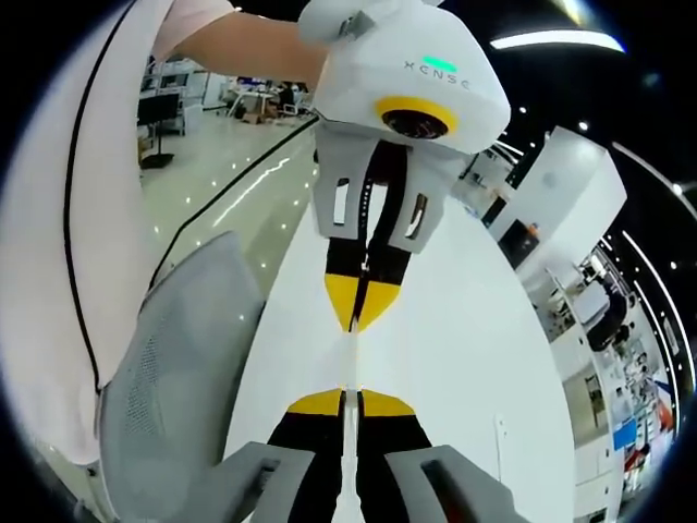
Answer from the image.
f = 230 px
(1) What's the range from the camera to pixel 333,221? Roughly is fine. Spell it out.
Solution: thirteen centimetres
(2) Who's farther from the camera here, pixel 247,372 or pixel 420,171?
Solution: pixel 247,372
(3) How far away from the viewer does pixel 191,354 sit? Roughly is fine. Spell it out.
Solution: twenty-five centimetres
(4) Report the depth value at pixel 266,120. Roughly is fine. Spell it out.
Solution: four hundred twenty centimetres
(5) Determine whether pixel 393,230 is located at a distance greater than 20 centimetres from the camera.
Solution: nope
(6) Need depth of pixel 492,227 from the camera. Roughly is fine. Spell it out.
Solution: two hundred seventy-seven centimetres
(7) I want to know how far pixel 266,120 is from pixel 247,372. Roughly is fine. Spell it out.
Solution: five hundred eighty-one centimetres
